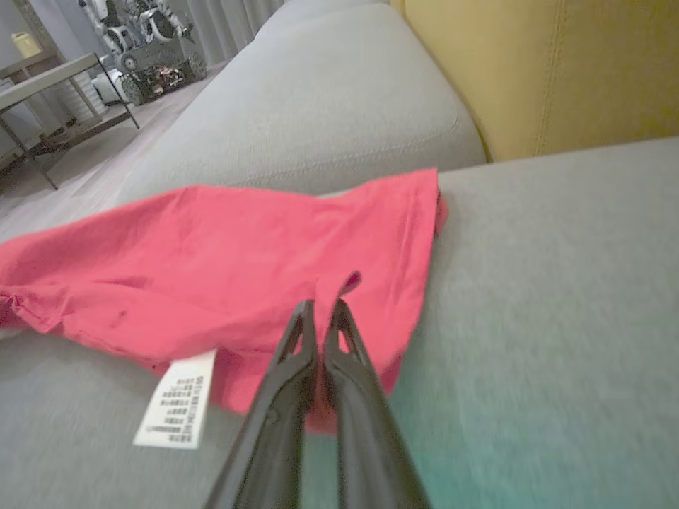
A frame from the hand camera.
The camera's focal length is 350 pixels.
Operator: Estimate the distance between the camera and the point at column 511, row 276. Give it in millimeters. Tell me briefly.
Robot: Around 186mm.
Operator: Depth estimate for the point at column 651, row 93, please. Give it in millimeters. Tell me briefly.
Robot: It's roughly 335mm from the lens.
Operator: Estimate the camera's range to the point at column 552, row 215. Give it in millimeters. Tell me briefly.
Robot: 220mm or so.
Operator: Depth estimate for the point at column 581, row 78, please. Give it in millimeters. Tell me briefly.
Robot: Its depth is about 341mm.
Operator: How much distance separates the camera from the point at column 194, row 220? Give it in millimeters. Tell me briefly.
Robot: 271mm or so.
